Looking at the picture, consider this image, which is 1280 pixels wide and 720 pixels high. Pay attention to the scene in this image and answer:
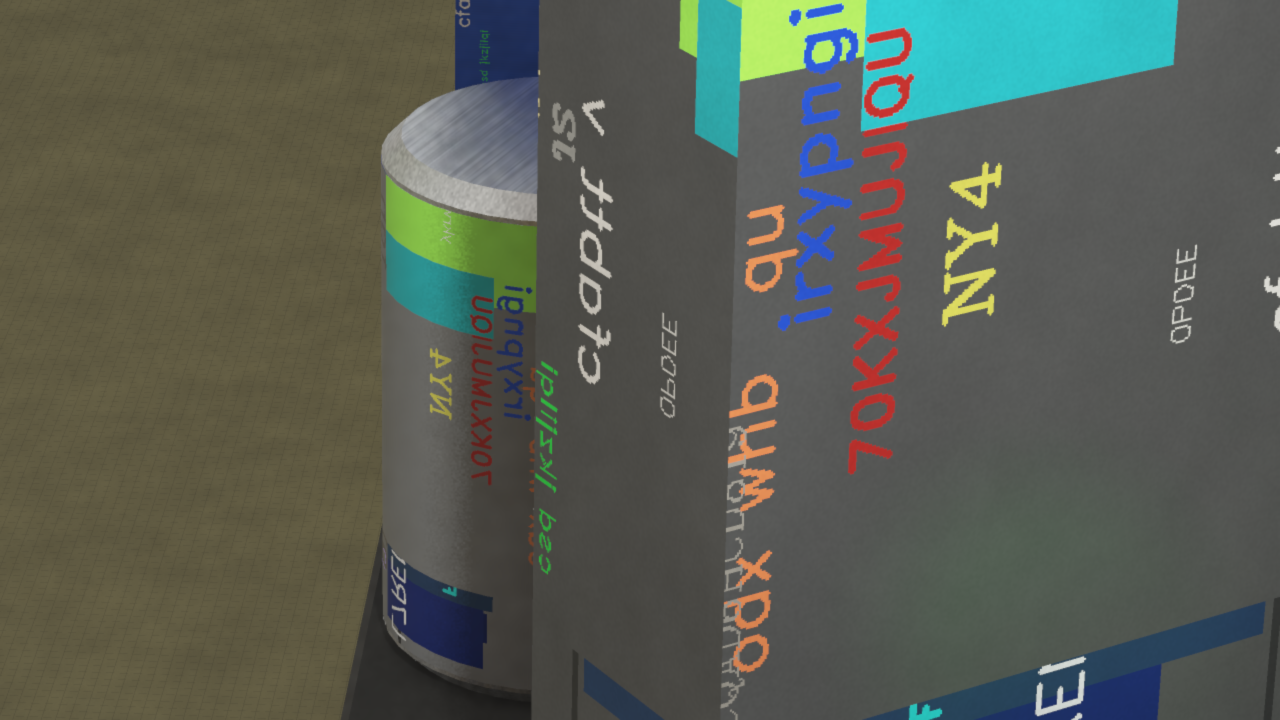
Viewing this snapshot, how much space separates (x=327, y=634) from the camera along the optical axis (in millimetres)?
2741

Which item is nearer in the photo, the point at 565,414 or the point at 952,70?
the point at 952,70

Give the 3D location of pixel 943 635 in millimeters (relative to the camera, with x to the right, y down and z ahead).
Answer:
(49, 45, 714)

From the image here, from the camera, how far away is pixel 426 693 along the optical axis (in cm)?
89.0

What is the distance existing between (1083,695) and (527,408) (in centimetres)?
16.1

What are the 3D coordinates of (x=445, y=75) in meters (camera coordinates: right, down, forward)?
(-0.161, -0.236, 3.662)

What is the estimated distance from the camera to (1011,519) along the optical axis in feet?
2.340

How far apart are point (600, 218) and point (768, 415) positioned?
0.144 feet

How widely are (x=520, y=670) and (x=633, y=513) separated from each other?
0.181 meters

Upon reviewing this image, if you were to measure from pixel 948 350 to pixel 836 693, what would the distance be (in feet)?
0.193

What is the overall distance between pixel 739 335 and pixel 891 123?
4.0 centimetres

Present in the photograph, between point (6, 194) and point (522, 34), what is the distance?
2.530 meters

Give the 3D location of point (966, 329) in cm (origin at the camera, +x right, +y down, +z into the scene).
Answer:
(5.1, -0.5, 69.3)

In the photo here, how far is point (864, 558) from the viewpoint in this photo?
0.699 meters

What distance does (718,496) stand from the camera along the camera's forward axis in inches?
26.81

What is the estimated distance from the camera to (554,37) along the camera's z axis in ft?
2.281

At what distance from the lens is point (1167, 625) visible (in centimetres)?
74.2

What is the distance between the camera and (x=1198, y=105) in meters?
0.703

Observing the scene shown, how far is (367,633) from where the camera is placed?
0.914 meters
